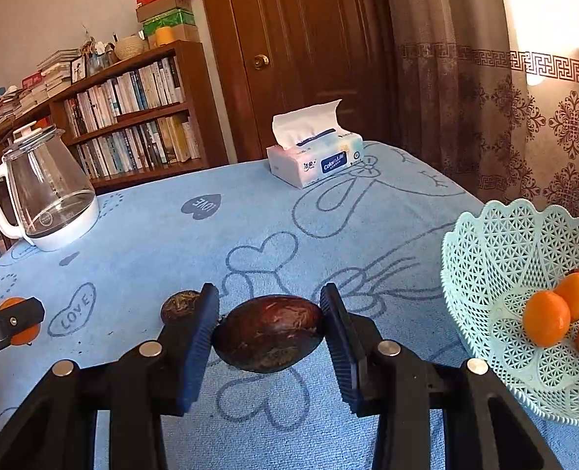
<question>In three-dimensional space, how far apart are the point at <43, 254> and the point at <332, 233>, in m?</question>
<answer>0.442 m</answer>
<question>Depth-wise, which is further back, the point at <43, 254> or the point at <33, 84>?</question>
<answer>the point at <33, 84></answer>
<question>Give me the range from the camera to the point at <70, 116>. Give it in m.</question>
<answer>1.191 m</answer>
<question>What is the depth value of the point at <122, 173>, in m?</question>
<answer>1.341 m</answer>
